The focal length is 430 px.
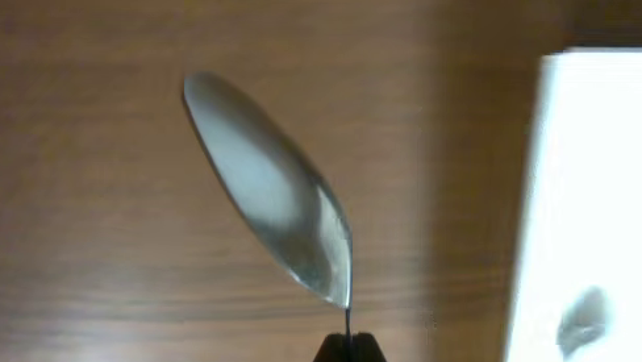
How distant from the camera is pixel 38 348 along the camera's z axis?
236mm

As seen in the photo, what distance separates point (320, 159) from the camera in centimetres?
21.9

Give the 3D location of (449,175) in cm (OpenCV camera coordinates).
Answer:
(6.9, -0.3, 22.6)

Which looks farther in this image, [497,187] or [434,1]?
[497,187]

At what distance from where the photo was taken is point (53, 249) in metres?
0.222

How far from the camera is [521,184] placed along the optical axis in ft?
0.757

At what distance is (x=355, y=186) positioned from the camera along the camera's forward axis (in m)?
0.224

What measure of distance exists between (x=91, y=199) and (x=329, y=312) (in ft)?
0.451

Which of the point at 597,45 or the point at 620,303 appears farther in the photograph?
the point at 620,303

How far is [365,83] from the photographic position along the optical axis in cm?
21.0

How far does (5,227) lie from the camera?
0.217 metres

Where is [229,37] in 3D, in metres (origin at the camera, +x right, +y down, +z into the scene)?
(-0.041, -0.065, 0.201)

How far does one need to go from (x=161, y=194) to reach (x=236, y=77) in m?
0.069

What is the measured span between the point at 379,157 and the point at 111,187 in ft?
0.437

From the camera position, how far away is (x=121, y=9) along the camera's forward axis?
19.5cm

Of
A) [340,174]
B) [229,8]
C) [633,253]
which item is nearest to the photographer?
[229,8]

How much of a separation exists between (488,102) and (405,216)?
0.242 feet

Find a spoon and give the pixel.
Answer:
(276, 203)
